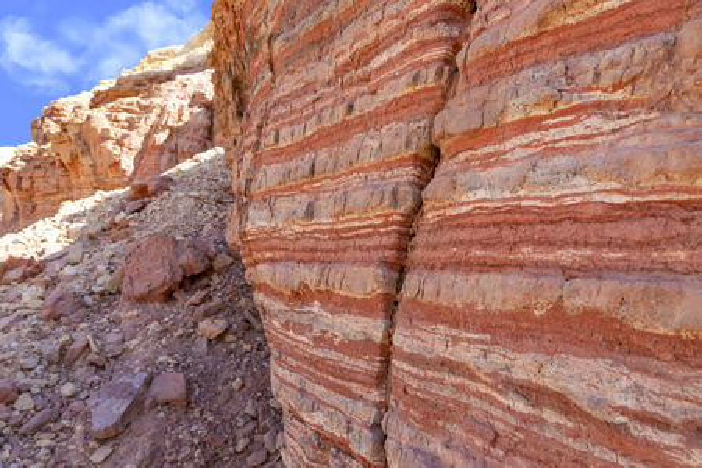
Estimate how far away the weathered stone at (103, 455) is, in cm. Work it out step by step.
Endpoints: (92, 462), (111, 445)
Physical size ≈ 31.3 cm
Size in the image = √((111 − 92)² + (462 − 445)²) = 25 px
Focal length ≈ 420 px
Depth = focal length × physical size / size in the image = 420 × 31.3 / 25 = 525.8 cm
